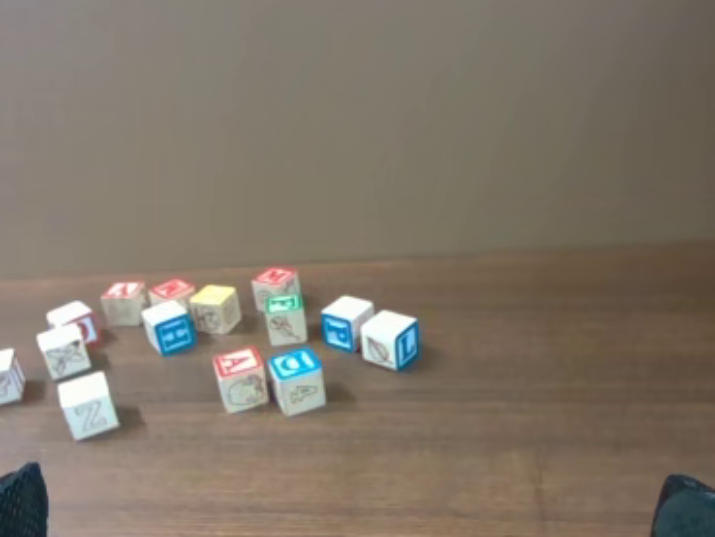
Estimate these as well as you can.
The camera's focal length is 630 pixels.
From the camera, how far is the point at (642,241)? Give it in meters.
0.618 m
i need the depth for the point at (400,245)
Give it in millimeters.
639 mm
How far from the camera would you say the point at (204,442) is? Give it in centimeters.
40.3 cm
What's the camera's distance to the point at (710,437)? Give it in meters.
0.366 m
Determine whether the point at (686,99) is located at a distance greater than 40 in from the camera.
no
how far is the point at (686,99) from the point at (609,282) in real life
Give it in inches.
6.9 in
